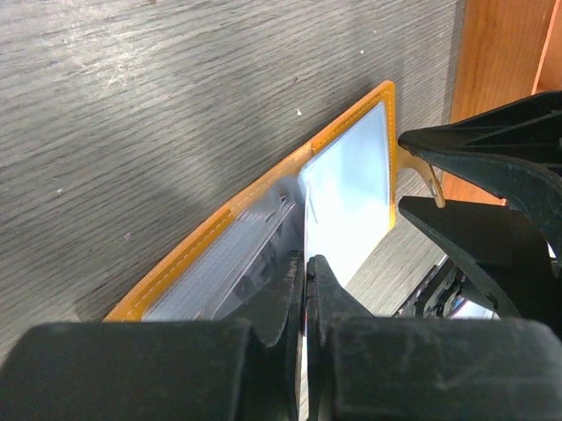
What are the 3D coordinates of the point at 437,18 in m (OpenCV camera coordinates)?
(0.086, -0.105, 0.200)

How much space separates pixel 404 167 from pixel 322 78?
0.296ft

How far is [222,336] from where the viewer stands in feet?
0.109

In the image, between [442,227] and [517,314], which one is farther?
[442,227]

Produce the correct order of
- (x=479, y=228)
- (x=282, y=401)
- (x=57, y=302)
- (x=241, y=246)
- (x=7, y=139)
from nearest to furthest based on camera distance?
(x=282, y=401), (x=7, y=139), (x=57, y=302), (x=241, y=246), (x=479, y=228)

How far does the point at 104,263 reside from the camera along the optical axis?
0.370 feet

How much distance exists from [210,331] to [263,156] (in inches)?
4.49

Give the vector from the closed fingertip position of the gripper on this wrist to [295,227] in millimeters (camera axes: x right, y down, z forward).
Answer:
(-3, -12, 1)

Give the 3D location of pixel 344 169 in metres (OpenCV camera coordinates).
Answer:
(0.029, -0.019, 0.171)

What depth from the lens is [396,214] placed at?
0.251 m

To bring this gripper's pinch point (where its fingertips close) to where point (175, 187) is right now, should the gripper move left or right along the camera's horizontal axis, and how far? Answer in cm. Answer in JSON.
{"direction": "left", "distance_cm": 4.1}

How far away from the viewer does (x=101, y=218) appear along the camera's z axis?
108 millimetres

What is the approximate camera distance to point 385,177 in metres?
0.201

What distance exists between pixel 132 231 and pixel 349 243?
0.387 ft

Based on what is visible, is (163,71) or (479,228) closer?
(163,71)

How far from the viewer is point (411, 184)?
0.251 m

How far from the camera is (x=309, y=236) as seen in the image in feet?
0.529

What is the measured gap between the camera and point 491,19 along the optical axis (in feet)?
0.698

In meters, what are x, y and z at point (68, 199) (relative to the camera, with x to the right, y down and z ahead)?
(-0.054, -0.003, 0.100)

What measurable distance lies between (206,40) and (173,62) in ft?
0.041

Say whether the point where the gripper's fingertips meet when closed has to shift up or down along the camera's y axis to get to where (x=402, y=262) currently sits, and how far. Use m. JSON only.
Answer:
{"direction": "down", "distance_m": 0.022}

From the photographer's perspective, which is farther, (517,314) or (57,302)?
(517,314)

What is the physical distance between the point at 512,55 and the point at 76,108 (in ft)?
0.756

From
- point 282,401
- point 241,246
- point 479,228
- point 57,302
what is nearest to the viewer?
point 282,401

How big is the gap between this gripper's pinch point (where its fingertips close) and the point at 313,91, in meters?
0.066

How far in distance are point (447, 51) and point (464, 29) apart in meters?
0.021

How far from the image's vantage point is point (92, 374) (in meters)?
0.032
